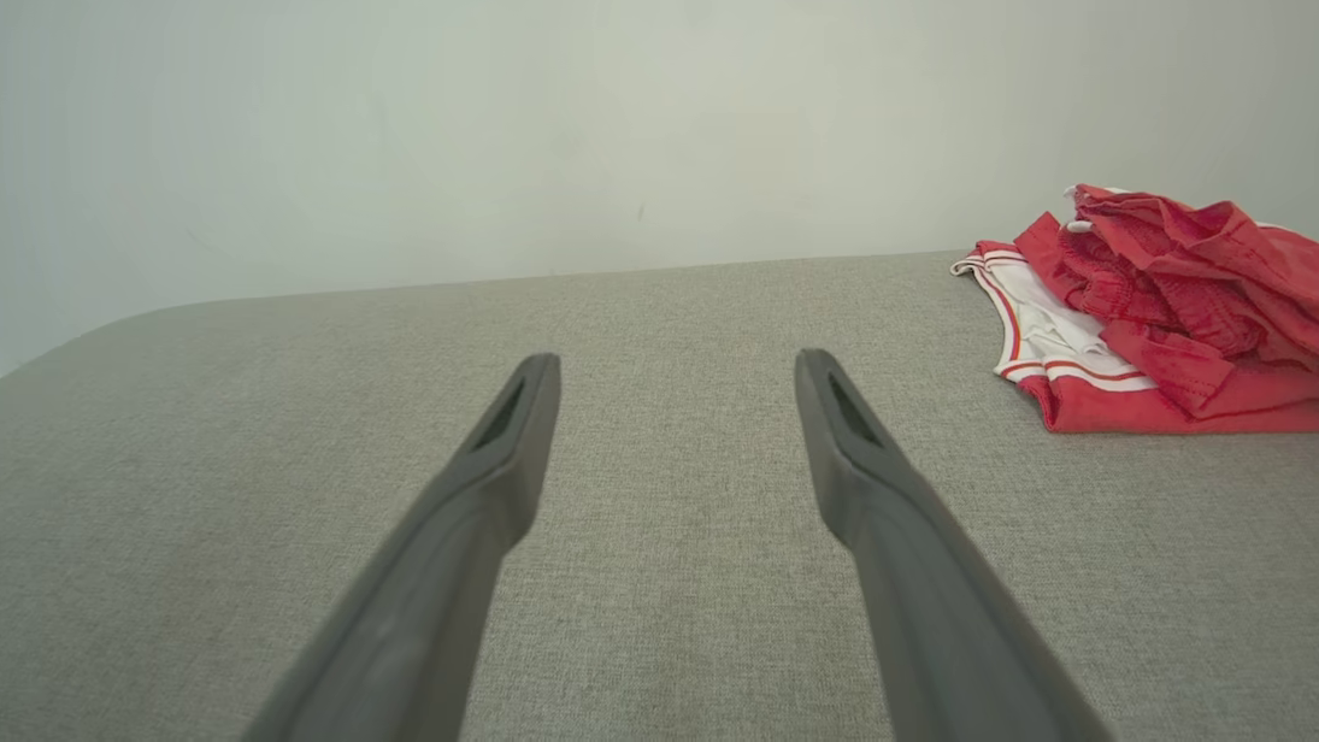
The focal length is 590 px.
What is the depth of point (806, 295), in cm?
41.0
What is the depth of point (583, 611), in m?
0.216
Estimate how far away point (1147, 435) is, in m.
0.260
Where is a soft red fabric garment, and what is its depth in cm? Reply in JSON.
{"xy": [1246, 312], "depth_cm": 24.7}
